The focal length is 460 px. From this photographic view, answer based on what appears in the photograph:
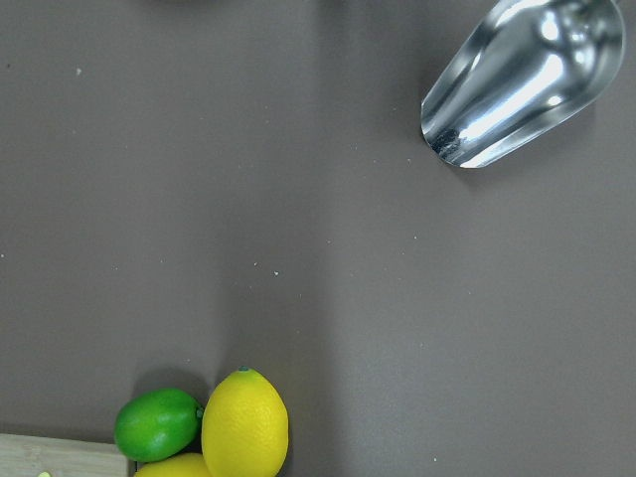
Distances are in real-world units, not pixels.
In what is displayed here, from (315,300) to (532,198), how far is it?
0.193 metres

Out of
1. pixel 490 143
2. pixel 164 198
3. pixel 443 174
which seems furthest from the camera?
pixel 164 198

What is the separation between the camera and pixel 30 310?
413mm

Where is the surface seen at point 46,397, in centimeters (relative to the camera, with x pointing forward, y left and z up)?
(41.3, 24.6, -14.5)

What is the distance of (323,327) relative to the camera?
15.16 inches

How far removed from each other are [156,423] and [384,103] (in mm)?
312

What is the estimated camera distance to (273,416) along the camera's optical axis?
0.351 m

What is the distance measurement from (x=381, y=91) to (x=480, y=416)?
277mm

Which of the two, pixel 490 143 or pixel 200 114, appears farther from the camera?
pixel 200 114

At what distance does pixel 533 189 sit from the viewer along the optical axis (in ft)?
1.200

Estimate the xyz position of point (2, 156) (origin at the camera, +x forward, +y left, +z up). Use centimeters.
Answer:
(41.3, 28.6, 7.3)

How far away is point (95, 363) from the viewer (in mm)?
407

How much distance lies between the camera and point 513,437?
1.218 ft

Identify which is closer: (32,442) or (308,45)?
(308,45)

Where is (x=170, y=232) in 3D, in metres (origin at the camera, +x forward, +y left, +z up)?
(0.398, 0.129, 0.004)

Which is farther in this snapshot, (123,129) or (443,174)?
(123,129)

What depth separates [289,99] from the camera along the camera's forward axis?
1.261ft

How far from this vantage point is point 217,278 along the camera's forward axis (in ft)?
1.292

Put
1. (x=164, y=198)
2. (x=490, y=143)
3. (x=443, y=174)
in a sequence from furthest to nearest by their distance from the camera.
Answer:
(x=164, y=198)
(x=443, y=174)
(x=490, y=143)

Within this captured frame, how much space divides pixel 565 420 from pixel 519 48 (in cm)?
29.2

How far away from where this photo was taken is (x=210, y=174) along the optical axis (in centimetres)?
39.3

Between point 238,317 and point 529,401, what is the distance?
24.8 centimetres

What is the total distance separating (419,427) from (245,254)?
0.668 ft
